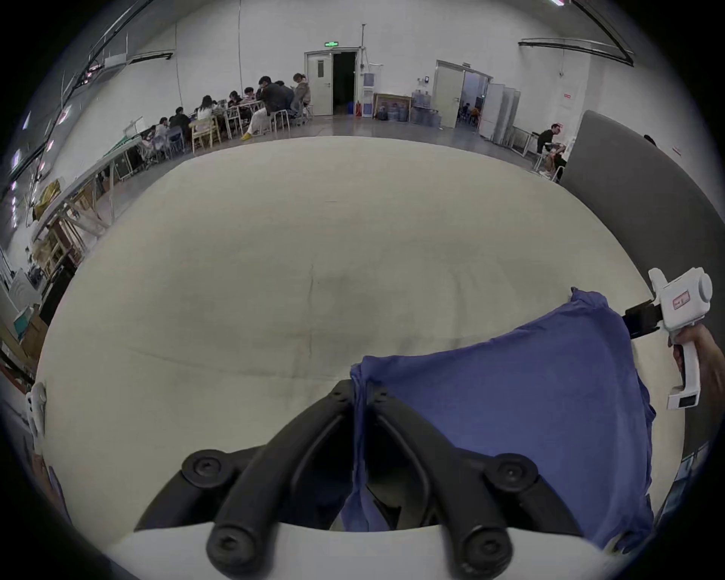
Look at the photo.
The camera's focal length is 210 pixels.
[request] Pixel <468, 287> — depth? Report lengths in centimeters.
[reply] Looks like 22.8 centimeters.
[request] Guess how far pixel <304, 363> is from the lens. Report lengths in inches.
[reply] The camera is 6.8 inches from pixel <304, 363>.
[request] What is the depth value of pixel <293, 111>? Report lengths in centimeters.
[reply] The camera is 325.5 centimeters from pixel <293, 111>.
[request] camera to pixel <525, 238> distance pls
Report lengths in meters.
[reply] 0.306 meters from the camera.
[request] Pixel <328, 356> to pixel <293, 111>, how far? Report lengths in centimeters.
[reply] 506.8 centimeters or so.
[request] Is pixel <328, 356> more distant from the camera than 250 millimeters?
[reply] Nope
